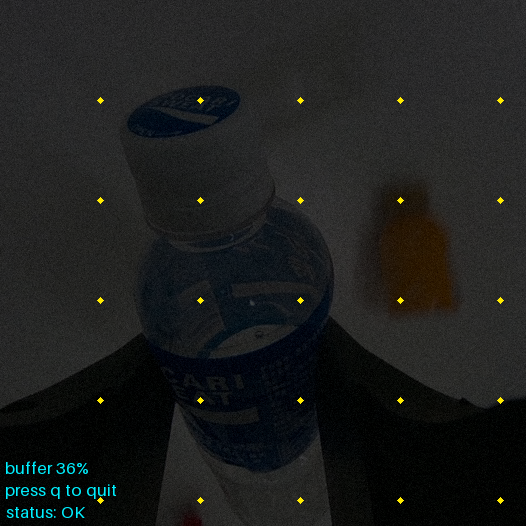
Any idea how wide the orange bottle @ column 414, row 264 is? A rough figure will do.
6 cm.
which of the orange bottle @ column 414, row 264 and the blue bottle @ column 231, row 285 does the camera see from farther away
The orange bottle.
